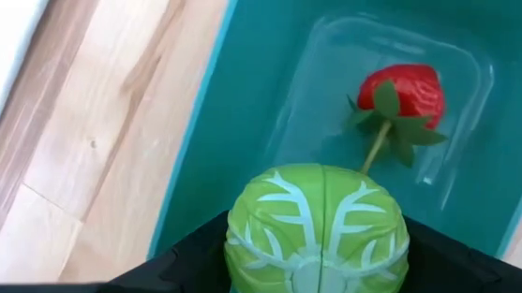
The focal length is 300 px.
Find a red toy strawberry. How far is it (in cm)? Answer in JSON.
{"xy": [400, 98], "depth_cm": 12.0}
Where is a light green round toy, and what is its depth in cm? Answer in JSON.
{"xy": [319, 239], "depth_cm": 7.4}
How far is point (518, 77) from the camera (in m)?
0.121
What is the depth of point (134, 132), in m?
0.170
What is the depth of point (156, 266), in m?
0.065
